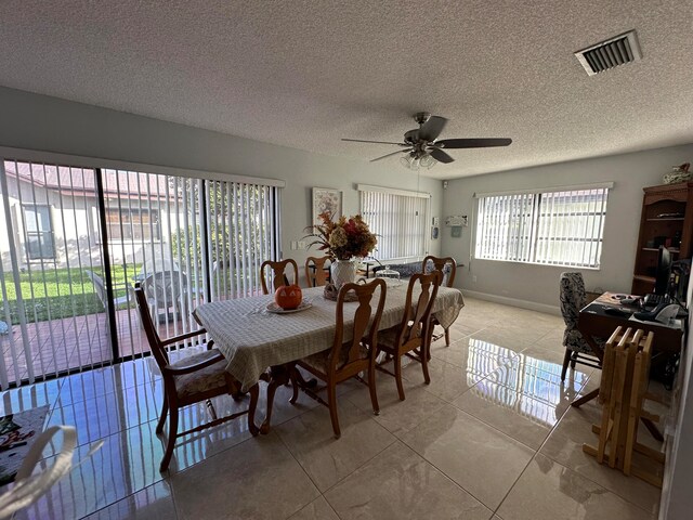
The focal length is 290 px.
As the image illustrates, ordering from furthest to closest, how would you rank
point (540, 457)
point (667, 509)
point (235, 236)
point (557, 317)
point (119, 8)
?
point (557, 317) → point (235, 236) → point (540, 457) → point (119, 8) → point (667, 509)

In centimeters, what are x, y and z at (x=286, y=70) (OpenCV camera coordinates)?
(-41, -128, 199)

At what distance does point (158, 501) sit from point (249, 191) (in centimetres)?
294

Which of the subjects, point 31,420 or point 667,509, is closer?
point 667,509

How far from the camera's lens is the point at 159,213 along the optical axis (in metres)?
2.98

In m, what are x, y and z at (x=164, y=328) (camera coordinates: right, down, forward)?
(-1.97, 0.74, 3.18)

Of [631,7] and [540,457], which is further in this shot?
[540,457]

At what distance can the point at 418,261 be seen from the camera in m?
5.77

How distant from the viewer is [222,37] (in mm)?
1664

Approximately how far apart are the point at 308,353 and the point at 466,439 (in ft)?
3.99

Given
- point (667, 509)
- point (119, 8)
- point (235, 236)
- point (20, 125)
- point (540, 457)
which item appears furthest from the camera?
point (235, 236)

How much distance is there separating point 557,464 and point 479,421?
1.57ft

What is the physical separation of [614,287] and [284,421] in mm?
4719

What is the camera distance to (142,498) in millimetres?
1537

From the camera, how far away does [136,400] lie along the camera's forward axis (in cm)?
237

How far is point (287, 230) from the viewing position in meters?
3.95

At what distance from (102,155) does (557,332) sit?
5.49 meters

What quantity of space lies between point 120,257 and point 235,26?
2.37 m

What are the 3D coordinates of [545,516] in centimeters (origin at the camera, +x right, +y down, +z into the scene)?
(99, 128, 147)

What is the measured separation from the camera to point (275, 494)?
5.16 feet

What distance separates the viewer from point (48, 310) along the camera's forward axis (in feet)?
8.43

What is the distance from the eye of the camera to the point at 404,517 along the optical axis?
1.46 m

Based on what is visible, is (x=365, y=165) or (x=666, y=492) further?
(x=365, y=165)
